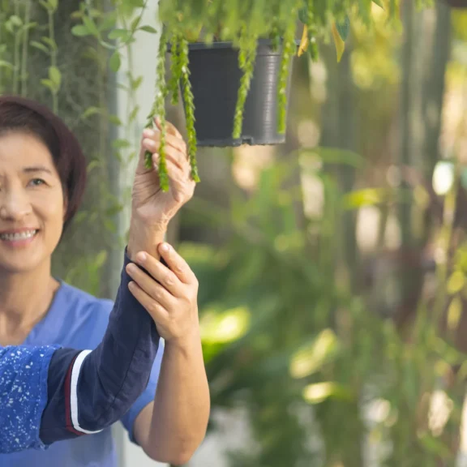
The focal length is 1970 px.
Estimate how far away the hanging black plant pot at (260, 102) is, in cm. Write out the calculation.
Endpoints: (229, 42), (229, 146)
Actual size ≈ 12.1 cm
Size in pixels = 146 - 42 = 104 px
Distance from the camera = focal length × actual size / size in pixels = 1970 × 12.1 / 104 = 229.2 cm
